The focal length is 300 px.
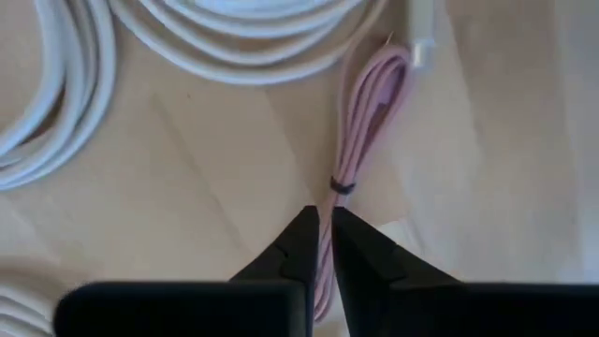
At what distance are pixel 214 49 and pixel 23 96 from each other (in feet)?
0.30

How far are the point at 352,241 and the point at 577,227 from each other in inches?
7.39

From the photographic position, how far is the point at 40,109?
127 millimetres

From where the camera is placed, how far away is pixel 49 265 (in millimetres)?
167

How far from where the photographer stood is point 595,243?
188mm

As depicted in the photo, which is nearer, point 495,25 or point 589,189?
point 495,25

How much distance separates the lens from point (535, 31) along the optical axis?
14.3cm

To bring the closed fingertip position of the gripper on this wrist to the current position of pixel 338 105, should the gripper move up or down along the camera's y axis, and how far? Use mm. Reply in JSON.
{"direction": "up", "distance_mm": 48}

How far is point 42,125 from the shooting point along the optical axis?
0.14m

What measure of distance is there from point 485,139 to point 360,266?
0.412 feet

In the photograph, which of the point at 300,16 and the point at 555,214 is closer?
the point at 300,16

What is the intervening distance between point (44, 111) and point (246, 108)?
0.279 ft

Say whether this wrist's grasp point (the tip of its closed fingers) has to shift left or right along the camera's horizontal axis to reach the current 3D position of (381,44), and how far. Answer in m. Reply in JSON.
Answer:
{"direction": "right", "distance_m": 0.028}

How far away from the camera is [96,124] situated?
14.1 cm

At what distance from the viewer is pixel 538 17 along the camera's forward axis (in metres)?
0.14

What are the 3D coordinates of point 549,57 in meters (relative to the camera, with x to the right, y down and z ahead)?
(0.124, -0.054, 0.148)

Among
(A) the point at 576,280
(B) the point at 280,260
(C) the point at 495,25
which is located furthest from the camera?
(A) the point at 576,280

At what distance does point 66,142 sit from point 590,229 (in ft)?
0.96

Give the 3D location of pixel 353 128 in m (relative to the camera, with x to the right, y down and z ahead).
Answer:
(0.026, -0.018, 0.146)

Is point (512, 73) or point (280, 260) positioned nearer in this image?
point (280, 260)

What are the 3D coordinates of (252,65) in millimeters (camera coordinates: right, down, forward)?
(-21, -46, 139)

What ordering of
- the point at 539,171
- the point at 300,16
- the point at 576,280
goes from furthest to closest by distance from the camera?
the point at 576,280 > the point at 539,171 > the point at 300,16

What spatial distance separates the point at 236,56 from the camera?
0.440 feet

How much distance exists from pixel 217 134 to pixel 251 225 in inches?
2.09

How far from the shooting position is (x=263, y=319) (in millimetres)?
34

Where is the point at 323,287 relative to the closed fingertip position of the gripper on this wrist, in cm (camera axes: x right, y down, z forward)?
(0.4, 5.2, 6.7)

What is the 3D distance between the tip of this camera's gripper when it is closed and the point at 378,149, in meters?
0.06
